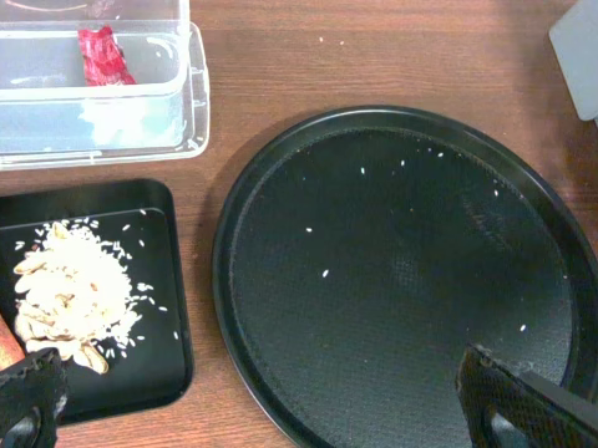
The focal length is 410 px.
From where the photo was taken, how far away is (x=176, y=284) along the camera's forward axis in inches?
13.57

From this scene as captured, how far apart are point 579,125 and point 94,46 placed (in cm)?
57.2

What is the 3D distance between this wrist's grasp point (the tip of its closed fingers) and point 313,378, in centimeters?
26.0

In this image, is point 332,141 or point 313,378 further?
point 332,141

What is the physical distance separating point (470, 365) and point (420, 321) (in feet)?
0.956

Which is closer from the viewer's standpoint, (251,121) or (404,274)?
(404,274)

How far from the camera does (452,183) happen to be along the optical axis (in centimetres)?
44.1

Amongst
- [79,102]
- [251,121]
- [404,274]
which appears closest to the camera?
[79,102]

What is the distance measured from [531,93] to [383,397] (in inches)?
16.55

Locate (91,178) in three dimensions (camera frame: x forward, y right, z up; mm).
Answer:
(375, -201, 44)

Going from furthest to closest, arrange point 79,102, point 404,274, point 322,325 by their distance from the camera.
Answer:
1. point 404,274
2. point 322,325
3. point 79,102

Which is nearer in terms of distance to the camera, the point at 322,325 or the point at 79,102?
the point at 79,102

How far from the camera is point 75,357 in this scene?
0.298 meters

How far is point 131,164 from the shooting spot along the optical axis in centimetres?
38.9

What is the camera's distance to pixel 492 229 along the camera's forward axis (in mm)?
426

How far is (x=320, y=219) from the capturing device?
1.297 ft

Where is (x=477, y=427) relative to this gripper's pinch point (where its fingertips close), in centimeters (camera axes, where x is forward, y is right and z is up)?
(-0.3, 4.8, -1.1)

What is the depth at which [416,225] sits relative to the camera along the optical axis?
0.413 m

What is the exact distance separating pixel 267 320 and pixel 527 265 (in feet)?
0.868

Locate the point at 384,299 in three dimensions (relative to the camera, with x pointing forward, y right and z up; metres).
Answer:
(0.375, 0.077, -0.069)

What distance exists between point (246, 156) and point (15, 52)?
0.283 meters

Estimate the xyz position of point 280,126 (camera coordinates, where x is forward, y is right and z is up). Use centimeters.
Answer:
(44.0, -2.0, 10.6)

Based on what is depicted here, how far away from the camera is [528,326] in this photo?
1.276 feet

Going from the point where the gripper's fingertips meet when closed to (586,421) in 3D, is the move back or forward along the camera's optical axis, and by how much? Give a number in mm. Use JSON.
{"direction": "back", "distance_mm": 30}

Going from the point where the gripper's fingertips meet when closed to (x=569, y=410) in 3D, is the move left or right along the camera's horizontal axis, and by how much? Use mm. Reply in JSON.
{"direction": "right", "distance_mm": 52}

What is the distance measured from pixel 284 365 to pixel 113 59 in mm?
357

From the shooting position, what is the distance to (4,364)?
0.916 feet
